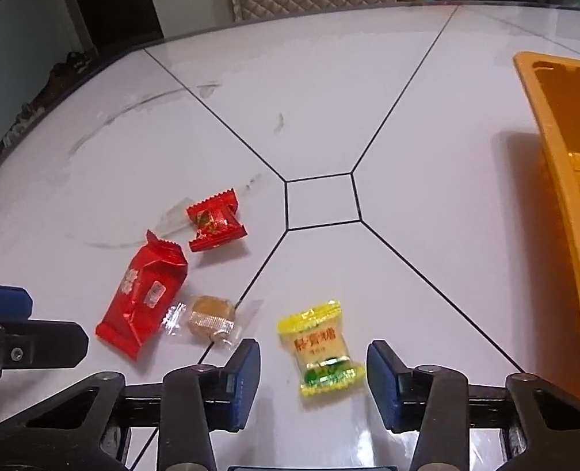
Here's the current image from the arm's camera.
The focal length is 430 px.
Q1. Depth estimate for pixel 115,297, please. Use inches.
A1. 8.6 in

Q2. Pixel 556,313 and pixel 79,70: how much farther off is the second one? Use inches.
A2. 90.7 in

Q3. What's the depth of pixel 155,295 in this frame? Use inches.
A3. 8.5 in

Q4. Estimate the distance between the camera and pixel 486,443. Use inches.
A4. 5.9 in

Q5. At what distance from the camera does pixel 164,100 appear? Use inches.
A5. 16.2 in

